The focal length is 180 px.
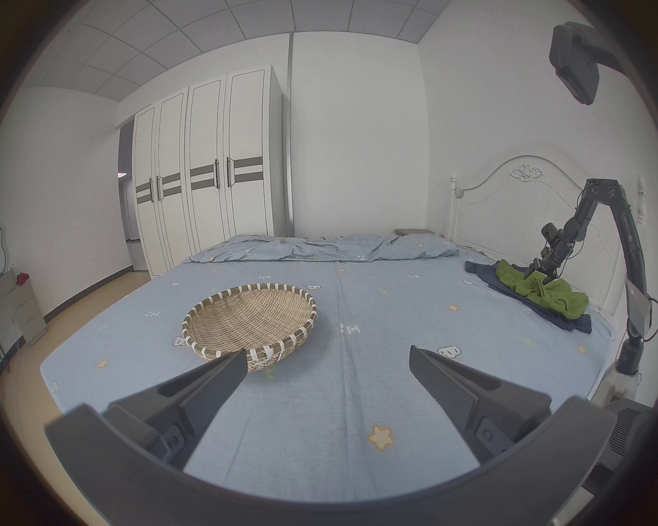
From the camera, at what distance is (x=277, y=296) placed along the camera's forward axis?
1.529ft

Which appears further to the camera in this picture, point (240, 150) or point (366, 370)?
point (240, 150)

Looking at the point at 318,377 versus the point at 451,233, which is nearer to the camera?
the point at 318,377

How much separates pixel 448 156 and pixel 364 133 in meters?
0.887

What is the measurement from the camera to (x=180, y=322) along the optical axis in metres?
0.395

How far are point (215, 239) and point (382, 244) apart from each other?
1366 mm

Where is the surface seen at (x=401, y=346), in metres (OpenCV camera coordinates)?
(0.156, 0.176, 0.341)

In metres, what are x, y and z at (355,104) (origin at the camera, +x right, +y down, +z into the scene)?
(0.287, -1.706, 1.497)

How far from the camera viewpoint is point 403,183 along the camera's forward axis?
179.7 cm

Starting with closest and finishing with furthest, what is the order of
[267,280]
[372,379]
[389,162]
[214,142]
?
[372,379] → [267,280] → [214,142] → [389,162]

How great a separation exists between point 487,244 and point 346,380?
133.3 cm

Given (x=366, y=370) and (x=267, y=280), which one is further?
(x=267, y=280)

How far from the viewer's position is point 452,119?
1.113 metres

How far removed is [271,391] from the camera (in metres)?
0.243

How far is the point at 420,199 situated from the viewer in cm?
185.6

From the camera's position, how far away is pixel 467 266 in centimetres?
74.1

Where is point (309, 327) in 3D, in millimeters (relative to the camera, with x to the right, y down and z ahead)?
(-34, 115, 307)

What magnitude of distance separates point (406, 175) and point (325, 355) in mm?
2054

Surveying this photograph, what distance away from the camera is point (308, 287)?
1.997ft

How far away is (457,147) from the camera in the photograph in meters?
1.169

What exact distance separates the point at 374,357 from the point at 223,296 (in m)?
0.387

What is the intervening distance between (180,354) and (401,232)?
6.209 ft

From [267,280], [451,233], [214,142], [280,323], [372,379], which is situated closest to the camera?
[372,379]
